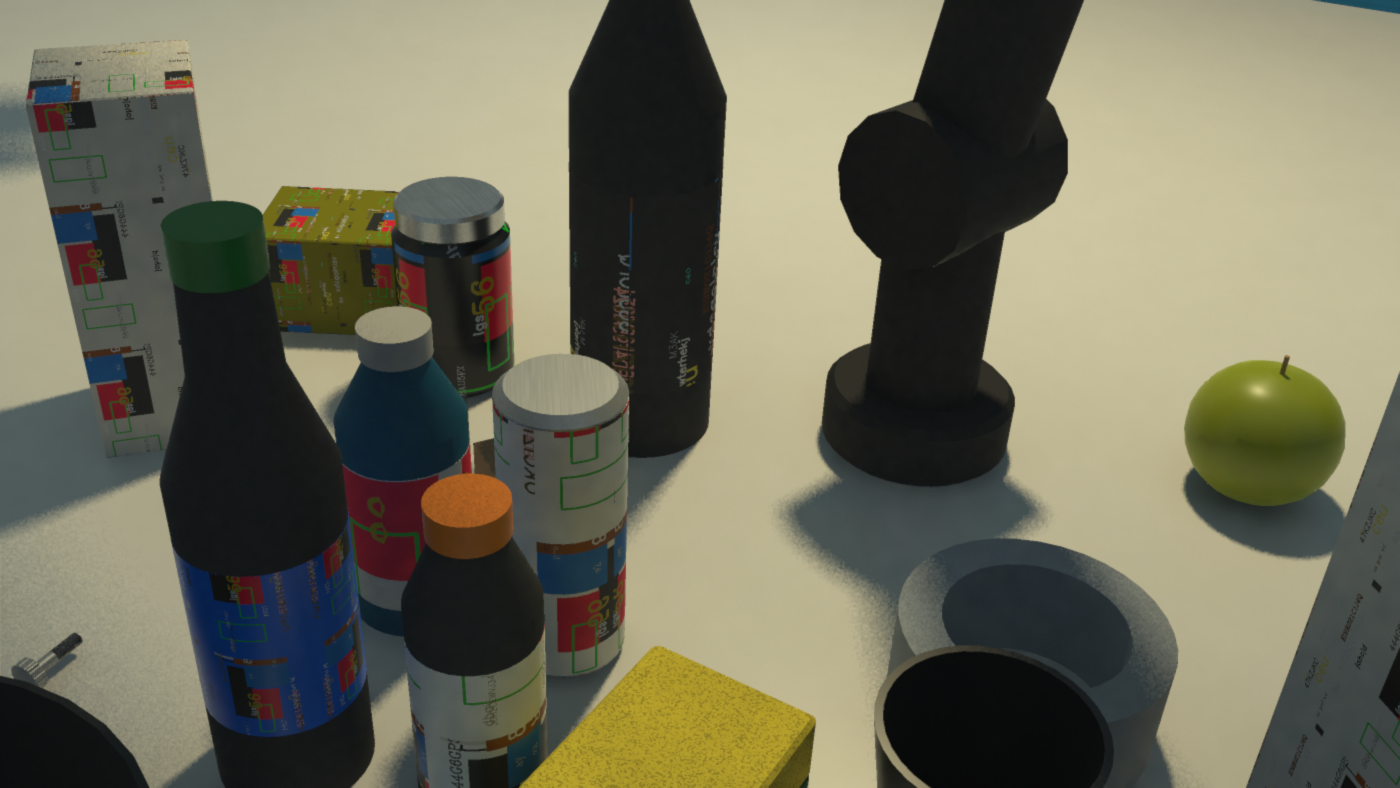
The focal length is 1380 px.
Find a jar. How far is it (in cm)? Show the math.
Location: (458, 275)
Edges: (396, 289), (511, 285)
Span in pixels = sqrt((511 - 396)**2 + (289 - 285)**2) = 115 px
Physical span ~ 6.1 cm
Distance from the camera = focal length * physical span / span in pixels = 1380 * 6.1 / 115 = 73.2 cm
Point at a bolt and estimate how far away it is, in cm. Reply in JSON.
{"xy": [45, 662], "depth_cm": 56.8}
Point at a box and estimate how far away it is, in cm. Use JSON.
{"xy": [113, 213], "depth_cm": 64.1}
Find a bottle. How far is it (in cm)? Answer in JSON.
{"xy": [395, 453], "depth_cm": 55.2}
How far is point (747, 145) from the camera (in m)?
1.10
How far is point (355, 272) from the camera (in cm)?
79.8
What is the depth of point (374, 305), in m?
0.81
